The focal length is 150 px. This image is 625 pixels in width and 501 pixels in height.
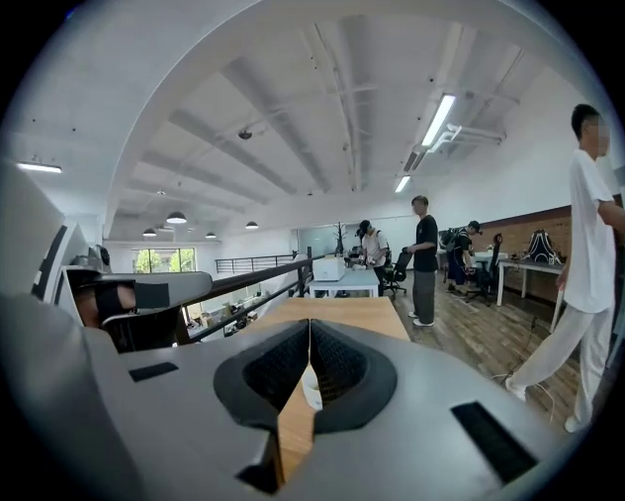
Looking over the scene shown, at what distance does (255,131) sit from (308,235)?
4.68 metres

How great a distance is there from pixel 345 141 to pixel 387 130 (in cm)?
93.0

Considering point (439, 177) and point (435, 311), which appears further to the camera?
point (439, 177)

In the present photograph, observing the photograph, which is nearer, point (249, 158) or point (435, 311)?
point (435, 311)

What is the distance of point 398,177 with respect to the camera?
4.22 m

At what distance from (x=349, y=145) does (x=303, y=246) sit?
4618 mm

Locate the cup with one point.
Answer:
(310, 385)

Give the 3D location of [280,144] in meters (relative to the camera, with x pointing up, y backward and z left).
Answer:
(2.436, -2.947, 0.739)

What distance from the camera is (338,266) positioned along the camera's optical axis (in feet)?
5.58

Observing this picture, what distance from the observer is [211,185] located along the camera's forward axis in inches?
151.30

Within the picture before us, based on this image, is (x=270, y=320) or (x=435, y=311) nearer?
(x=270, y=320)

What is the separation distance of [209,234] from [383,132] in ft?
24.37

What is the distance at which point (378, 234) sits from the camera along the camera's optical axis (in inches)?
89.24

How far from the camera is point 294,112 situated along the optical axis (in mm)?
2038

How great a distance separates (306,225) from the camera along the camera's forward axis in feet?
20.23

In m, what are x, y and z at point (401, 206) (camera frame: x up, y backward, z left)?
(1.668, -5.060, -3.366)

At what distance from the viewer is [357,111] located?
196.0 centimetres

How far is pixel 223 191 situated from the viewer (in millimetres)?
4663
